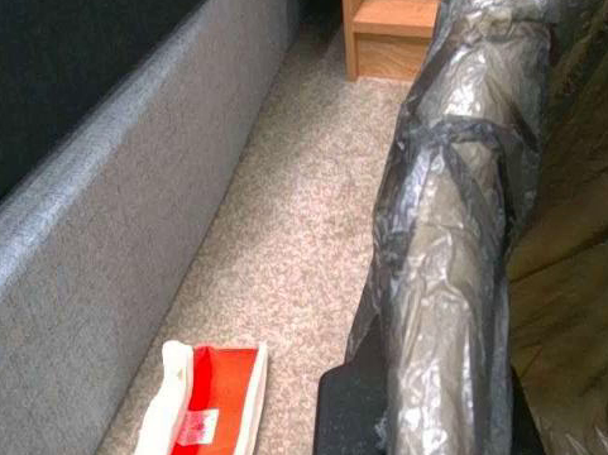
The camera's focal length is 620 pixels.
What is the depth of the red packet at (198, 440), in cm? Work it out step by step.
Physical size ~ 10.1 cm
Edge pixels: (141, 427), (251, 453)
Size in pixels = sqrt((251 - 141)**2 + (453 - 427)**2) = 113 px
Distance from the camera = focal length * physical size / size in pixels = 620 * 10.1 / 113 = 55.4 cm
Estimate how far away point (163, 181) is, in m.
0.618
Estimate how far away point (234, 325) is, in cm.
63.8
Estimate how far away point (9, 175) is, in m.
0.480
